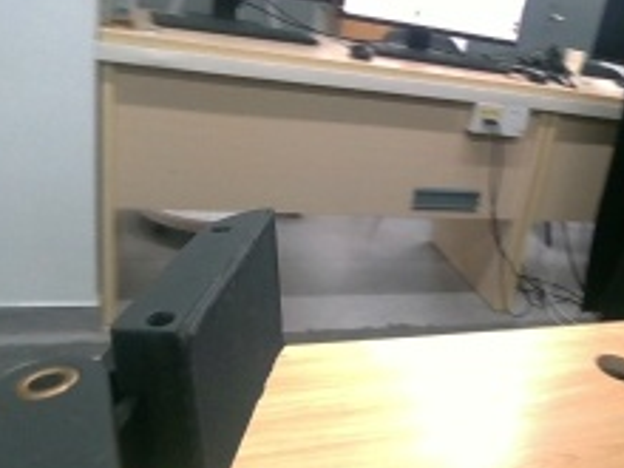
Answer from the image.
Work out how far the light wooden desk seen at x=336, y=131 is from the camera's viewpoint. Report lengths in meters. The depth of the light wooden desk seen at x=336, y=131 is 1.6 m.
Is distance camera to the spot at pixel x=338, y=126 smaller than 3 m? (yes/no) yes
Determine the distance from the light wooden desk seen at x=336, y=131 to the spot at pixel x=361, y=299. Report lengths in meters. The estimated distance from the spot at pixel x=361, y=299 to the light wooden desk seen at x=336, y=131 is 0.6 m.
